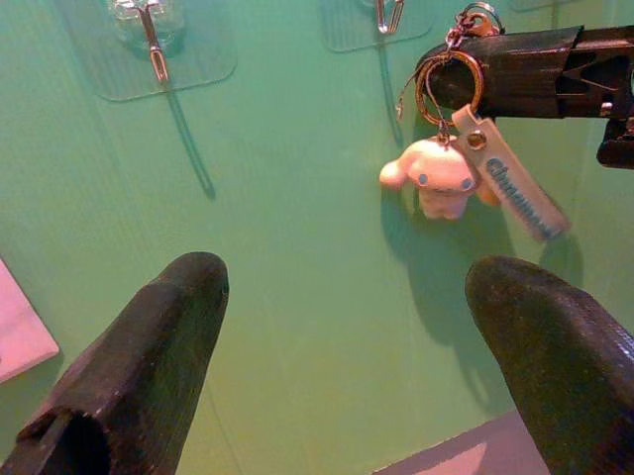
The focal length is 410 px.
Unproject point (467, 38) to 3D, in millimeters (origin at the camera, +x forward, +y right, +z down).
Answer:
(167, 62, -87)

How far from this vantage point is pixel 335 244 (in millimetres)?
211

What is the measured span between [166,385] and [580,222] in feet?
0.929

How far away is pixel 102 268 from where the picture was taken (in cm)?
17.4

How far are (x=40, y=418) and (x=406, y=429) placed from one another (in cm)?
29.9

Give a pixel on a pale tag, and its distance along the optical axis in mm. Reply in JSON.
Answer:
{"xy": [511, 182], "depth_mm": 169}

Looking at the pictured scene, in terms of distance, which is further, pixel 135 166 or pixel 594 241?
pixel 594 241

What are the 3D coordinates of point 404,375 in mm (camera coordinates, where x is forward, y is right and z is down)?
(277, 58, 91)

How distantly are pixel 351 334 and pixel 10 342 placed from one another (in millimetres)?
167

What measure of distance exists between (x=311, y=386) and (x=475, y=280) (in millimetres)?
178

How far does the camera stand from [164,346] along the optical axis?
0.065 metres

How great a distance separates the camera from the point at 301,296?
0.716 ft

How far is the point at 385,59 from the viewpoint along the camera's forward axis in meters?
0.176

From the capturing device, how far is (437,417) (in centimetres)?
31.6

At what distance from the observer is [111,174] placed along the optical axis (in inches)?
6.29

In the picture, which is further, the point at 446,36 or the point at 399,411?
the point at 399,411

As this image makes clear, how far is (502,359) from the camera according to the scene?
8.8cm

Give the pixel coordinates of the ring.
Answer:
(448, 83)

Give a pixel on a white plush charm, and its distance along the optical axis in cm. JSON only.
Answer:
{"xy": [436, 178], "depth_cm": 18.2}

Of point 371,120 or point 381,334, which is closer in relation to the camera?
point 371,120
